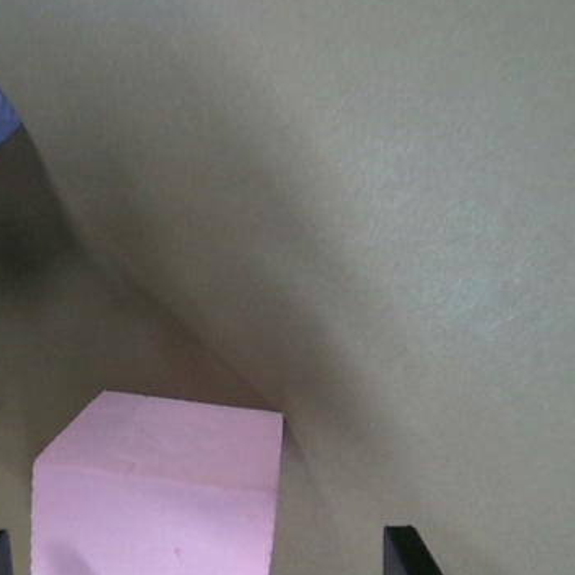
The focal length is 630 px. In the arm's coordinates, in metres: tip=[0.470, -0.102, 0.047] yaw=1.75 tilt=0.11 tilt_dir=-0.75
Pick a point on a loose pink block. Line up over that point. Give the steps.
Loose pink block: at (157, 552)
Where the gripper would land: (199, 538)
Error right in the picture ~ -0.010 m
Error up in the picture ~ 0.001 m
Picture right, in the arm's axes = (cos(yaw), sin(yaw)) = (cos(1.75), sin(1.75)) = (-0.178, 0.984)
Picture up, in the arm's axes = (-sin(yaw), cos(yaw)) = (-0.984, -0.178)
Move = error right * picture right + error up * picture up = -0.010 * (-0.178, 0.984) + 0.001 * (-0.984, -0.178) = (0.001, -0.010) m
Target = tip + move = (0.470, -0.102) + (0.001, -0.010) = (0.471, -0.112) m
Length of the move = sqrt(0.001**2 + (-0.010)**2) = 0.010 m
Lined up to begin with (within 0.02 m)? 0.010 < 0.02, so yes
